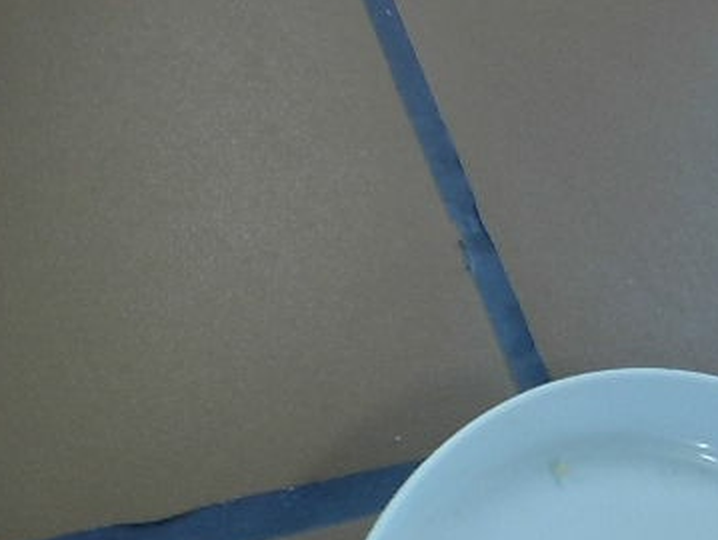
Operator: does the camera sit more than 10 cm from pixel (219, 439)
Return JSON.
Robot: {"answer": true}
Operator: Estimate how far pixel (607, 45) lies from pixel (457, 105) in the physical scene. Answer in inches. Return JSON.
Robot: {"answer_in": 2.4}
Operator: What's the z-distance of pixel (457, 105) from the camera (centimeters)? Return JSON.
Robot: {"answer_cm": 26.0}
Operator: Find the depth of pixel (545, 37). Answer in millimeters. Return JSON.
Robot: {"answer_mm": 285}
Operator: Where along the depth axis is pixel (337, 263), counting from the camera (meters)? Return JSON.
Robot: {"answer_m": 0.223}
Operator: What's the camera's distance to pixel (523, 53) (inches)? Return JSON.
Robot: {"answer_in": 11.0}
